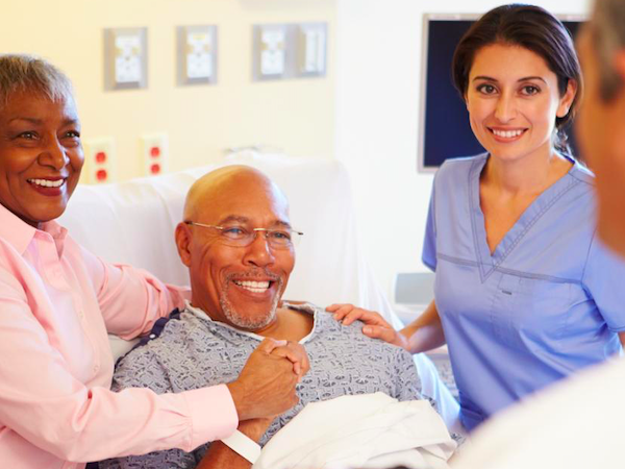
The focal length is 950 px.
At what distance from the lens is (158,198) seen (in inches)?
91.8

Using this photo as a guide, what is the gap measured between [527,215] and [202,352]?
0.76 meters

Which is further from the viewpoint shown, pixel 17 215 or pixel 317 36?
pixel 317 36

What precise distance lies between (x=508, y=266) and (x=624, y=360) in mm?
1441

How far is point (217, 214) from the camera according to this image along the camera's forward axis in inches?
82.0

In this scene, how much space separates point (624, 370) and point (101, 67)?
232cm

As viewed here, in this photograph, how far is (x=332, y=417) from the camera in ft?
6.10

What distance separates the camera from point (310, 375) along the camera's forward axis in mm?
2012

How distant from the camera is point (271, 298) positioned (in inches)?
81.4

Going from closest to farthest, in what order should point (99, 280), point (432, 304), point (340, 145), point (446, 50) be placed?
point (99, 280) < point (432, 304) < point (446, 50) < point (340, 145)

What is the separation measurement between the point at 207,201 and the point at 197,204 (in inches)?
1.2

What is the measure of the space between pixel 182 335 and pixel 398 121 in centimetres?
209

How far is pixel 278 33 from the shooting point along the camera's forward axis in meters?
3.13

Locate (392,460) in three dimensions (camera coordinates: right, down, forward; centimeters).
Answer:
(15, 42, 175)

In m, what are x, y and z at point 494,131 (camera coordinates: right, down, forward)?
(0.40, -0.23, 2.11)

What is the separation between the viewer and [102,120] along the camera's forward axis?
9.07 feet

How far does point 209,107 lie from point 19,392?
5.42 ft

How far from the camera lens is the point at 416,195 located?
3.99 metres

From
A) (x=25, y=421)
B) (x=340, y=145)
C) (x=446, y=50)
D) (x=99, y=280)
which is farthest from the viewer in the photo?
(x=340, y=145)

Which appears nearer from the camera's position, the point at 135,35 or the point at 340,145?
the point at 135,35

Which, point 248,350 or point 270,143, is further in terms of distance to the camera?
point 270,143

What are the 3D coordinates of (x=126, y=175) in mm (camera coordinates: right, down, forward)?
(-556, -176, 2860)

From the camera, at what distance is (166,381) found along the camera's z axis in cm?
191
